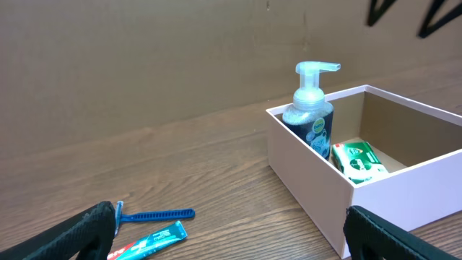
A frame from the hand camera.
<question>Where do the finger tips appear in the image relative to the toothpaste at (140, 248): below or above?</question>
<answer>above</answer>
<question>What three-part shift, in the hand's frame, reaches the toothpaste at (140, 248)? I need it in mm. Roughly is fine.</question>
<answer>108 mm to the left, then 173 mm down, then 114 mm forward</answer>
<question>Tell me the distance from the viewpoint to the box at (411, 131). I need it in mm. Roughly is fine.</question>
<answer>about 328 mm</answer>
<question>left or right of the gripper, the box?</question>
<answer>right</answer>
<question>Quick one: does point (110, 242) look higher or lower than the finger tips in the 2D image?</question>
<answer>lower</answer>
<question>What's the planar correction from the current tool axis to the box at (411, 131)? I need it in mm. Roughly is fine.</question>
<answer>254 mm to the right, then 73 mm down</answer>
